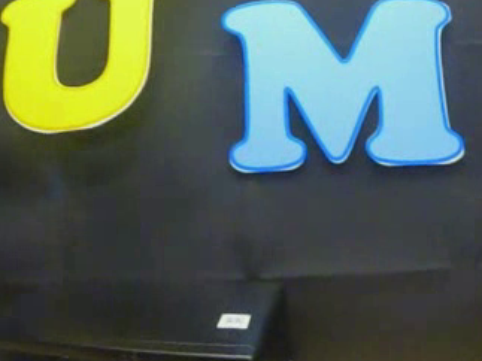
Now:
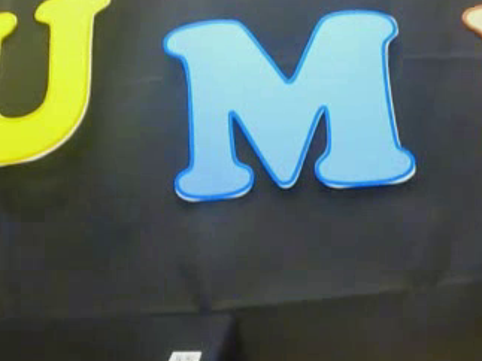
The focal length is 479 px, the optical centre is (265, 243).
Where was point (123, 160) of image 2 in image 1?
[179, 130]
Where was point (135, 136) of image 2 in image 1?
[191, 108]
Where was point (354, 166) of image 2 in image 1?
[404, 145]
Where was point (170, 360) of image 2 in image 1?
[220, 321]
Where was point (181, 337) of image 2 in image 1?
[230, 302]
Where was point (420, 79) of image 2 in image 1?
[471, 65]
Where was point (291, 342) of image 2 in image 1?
[335, 315]
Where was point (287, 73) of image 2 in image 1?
[342, 54]
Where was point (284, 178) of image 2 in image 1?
[335, 154]
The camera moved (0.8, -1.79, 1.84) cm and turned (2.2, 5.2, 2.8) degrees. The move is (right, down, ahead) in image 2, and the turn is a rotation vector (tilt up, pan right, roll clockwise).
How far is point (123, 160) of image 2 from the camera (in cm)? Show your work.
Same point in image 1: (179, 130)
Lens distortion: too large to triangulate
Depth by eye ≈ 67.2 cm
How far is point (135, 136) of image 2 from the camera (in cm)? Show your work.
Same point in image 1: (191, 108)
Lens distortion: too large to triangulate
Depth by eye ≈ 66.8 cm
